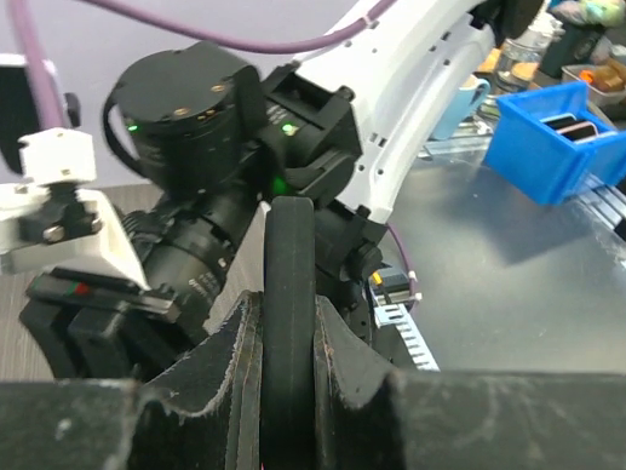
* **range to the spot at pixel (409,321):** 554 millimetres
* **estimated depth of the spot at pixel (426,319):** 559 millimetres
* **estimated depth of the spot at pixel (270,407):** 95 millimetres
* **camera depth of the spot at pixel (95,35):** 569 millimetres
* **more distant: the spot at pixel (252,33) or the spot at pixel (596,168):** the spot at pixel (596,168)
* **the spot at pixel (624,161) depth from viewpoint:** 769 millimetres
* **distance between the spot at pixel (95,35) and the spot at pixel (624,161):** 796 millimetres
